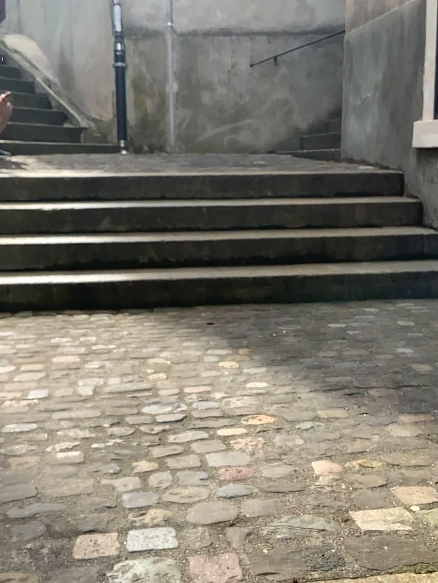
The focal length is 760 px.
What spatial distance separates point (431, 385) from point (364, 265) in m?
1.65

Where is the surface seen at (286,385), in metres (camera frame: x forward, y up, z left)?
(2.50, -0.31, -0.22)

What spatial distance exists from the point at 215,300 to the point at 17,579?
2431mm

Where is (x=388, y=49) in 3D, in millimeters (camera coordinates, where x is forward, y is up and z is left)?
(4725, 1523, -1069)

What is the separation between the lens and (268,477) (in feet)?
5.90

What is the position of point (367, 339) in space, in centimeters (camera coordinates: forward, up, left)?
(308, -19, -60)

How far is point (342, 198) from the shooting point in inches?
185

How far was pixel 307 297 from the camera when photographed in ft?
12.5

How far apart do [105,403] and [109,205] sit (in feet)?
7.53

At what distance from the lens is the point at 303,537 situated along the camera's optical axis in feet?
4.98

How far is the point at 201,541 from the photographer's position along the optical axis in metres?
1.51

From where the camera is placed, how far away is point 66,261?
393cm

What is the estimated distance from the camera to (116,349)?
9.70 feet

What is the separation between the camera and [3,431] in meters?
2.10

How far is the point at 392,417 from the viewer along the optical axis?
2186 mm

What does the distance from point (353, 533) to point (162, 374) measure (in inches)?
47.6
